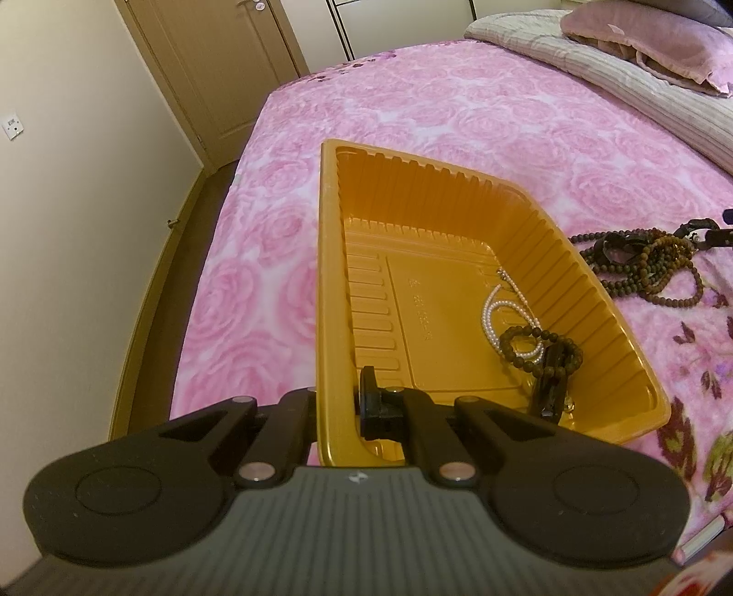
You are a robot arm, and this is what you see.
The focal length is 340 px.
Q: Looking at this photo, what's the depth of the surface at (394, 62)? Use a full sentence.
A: The distance between the lens and the surface at (394, 62) is 92.9 cm.
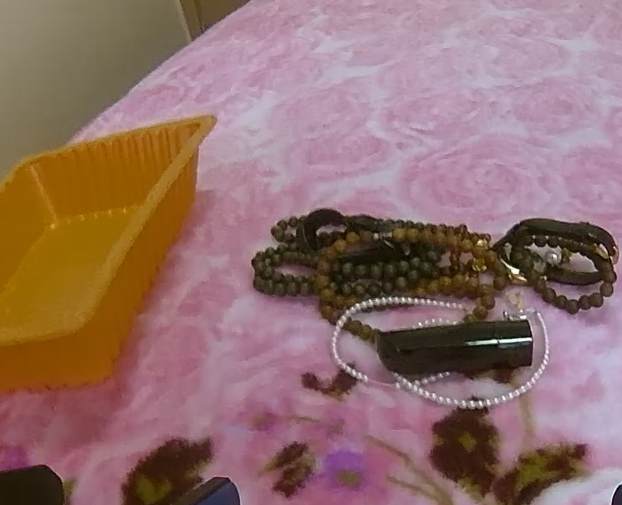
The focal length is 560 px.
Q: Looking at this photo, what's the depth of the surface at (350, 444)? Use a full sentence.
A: The distance between the lens and the surface at (350, 444) is 24.0 cm.
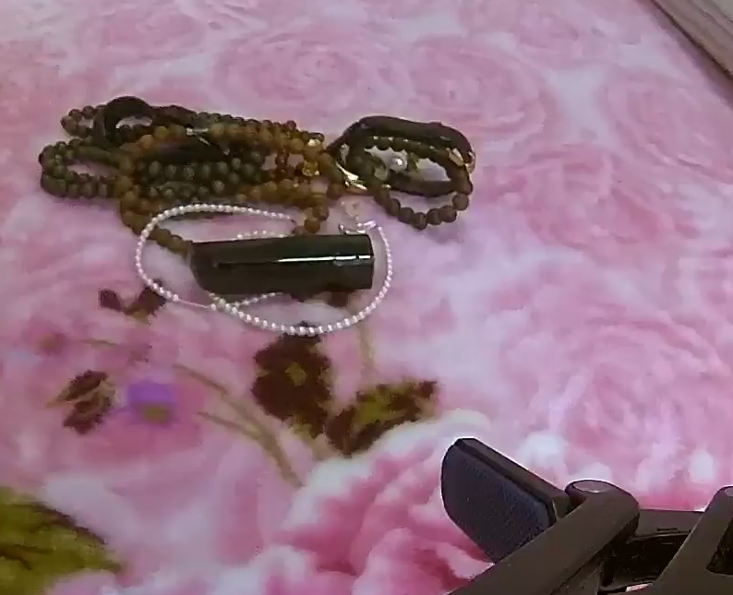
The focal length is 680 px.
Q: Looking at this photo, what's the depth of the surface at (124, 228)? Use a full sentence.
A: The distance between the lens and the surface at (124, 228) is 30.4 cm.
